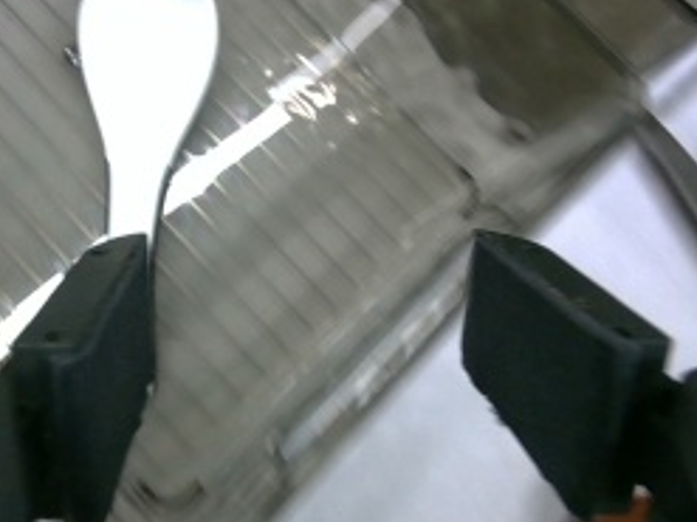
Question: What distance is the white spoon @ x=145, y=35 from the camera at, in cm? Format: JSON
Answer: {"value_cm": 17.8}

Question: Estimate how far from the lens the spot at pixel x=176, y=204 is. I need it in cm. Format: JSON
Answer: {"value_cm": 19.1}

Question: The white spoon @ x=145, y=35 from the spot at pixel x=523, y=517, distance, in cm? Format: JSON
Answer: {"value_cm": 19.1}

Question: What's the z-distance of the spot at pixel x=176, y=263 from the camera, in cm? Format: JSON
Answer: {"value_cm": 18.7}

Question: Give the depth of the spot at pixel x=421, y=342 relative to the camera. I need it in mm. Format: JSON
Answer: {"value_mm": 206}

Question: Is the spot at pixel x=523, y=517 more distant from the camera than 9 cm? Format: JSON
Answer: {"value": true}

